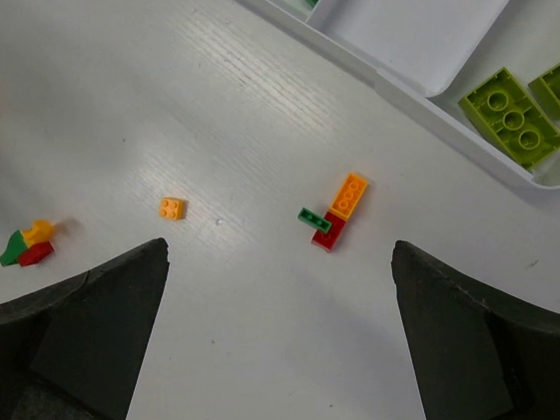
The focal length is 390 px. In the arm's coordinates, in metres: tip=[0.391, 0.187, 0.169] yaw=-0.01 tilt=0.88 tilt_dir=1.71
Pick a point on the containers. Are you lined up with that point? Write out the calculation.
Containers: pixel (414, 23)
Spot straight below the gripper: (321, 225)
Offset right in the image ≈ 0.066 m
Offset up in the image ≈ 0.146 m
Image right, in the arm's axes = (cos(yaw), sin(yaw)) = (cos(-0.01), sin(-0.01)) = (1.000, -0.010)
Image up, in the arm's axes = (-sin(yaw), cos(yaw)) = (0.010, 1.000)
Move = offset right * image right + offset up * image up = 0.066 * (1.000, -0.010) + 0.146 * (0.010, 1.000) = (0.067, 0.145) m
Goal = tip + move = (0.391, 0.187) + (0.067, 0.145) = (0.458, 0.332) m
Length of the move = sqrt(0.067^2 + 0.145^2) = 0.160 m
Lined up (within 0.02 m)? 0.160 >= 0.02, so no
